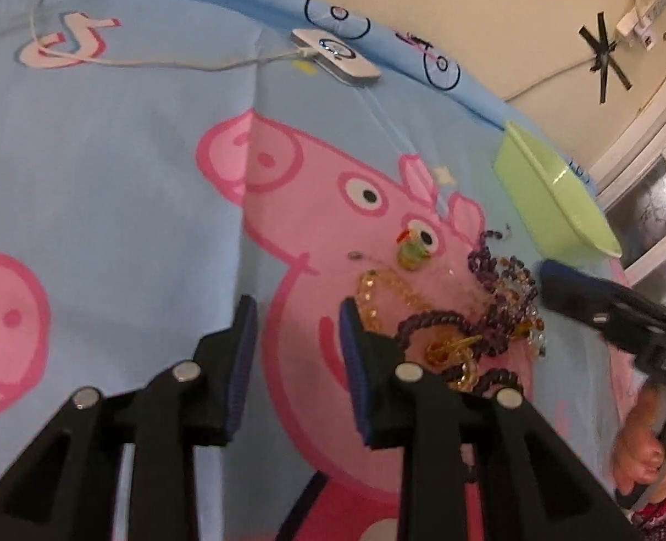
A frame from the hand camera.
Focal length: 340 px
what is distance of the white charger box at (336, 54) to the camera
about 28.4 centimeters

13 centimeters: is the small green charm at (414, 250) farther than that from the camera? Write 1 for yes and 0 for no.
1

the depth at the blue cartoon bedsheet at (99, 189)?
about 11.9 centimeters

Depth-wise, which is further back, the point at (392, 46) or the point at (368, 133)?
the point at (392, 46)

